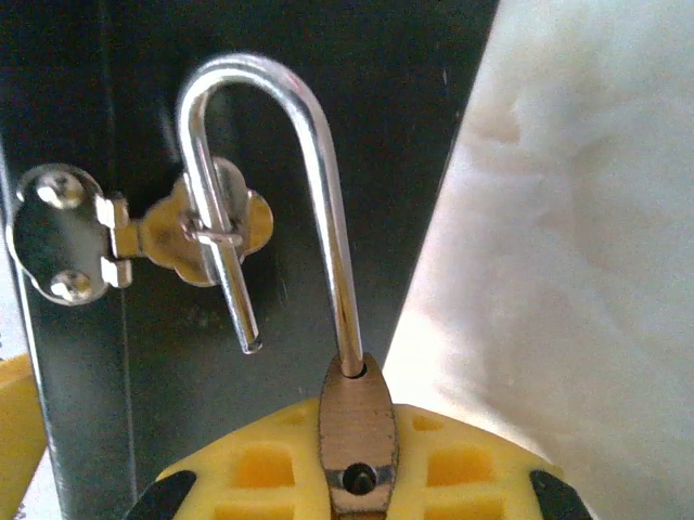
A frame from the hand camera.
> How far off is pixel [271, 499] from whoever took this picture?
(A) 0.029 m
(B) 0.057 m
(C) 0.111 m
(B)
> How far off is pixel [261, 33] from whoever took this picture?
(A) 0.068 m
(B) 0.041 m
(A)
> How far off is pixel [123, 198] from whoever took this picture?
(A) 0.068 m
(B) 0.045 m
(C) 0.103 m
(A)
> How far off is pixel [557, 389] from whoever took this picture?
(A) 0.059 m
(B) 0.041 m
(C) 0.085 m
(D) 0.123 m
(C)
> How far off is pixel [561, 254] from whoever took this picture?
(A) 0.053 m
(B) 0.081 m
(B)
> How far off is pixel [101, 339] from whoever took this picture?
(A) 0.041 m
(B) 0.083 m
(B)
